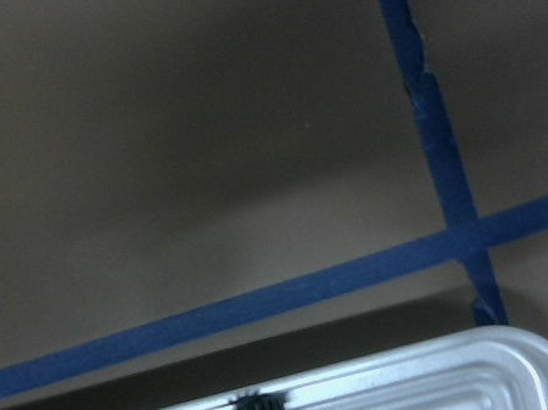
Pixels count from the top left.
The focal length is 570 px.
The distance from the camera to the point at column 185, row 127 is 183 millimeters.
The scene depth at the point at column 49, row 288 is 190 millimeters.
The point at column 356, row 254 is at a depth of 182 millimeters.
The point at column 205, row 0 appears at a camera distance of 180 millimeters.
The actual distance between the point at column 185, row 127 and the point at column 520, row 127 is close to 104 millimeters.
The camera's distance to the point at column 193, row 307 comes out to 187 millimeters.
